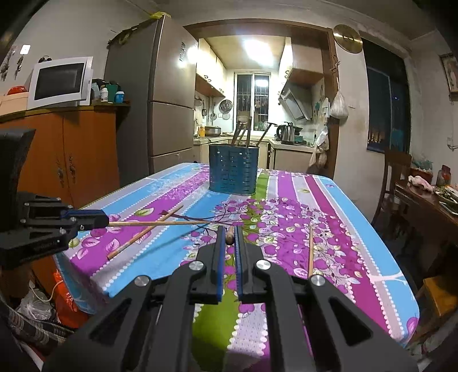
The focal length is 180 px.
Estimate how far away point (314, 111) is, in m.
1.986
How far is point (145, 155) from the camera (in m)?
1.027
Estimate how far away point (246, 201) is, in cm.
48.1
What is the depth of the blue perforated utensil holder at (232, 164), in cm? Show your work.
Real size ≈ 14.1 cm
Edge pixels: (209, 167), (256, 171)
Size in pixels = √((256 - 209)² + (171 - 167)²) = 47 px
Distance = focal length × real size / size in pixels = 180 × 14.1 / 47 = 54.0 cm
